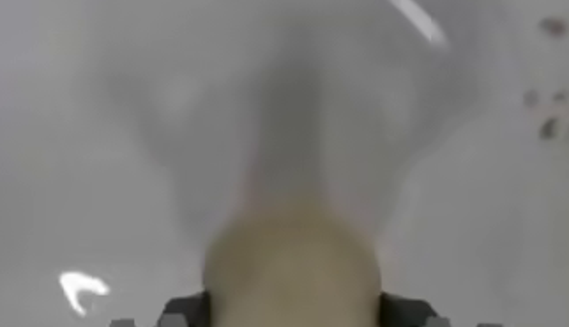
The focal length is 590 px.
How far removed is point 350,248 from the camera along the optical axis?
23.0cm

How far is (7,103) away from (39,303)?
0.096 metres

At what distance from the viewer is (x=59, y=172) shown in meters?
0.276

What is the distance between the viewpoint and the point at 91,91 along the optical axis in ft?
0.912

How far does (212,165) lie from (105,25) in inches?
3.31

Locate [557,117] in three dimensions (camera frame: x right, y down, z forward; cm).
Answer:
(14.9, -2.5, 32.3)

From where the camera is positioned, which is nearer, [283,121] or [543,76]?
[283,121]

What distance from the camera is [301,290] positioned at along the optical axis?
22.5 centimetres

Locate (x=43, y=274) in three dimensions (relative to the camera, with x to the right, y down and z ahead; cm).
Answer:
(-11.5, 5.3, 27.5)

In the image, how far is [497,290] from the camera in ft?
1.005

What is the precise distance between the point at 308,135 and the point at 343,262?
87 millimetres

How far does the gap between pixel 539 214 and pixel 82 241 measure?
0.782 ft

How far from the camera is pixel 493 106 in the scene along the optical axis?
0.307 meters

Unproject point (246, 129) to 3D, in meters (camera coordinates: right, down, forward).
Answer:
(-0.019, -0.017, 0.292)

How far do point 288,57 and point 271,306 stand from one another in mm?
128

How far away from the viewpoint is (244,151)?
0.292m

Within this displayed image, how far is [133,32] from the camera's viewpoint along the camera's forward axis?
11.04 inches

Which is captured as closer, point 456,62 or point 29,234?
point 29,234

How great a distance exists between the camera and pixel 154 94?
0.283 metres

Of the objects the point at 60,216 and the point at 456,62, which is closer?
the point at 60,216
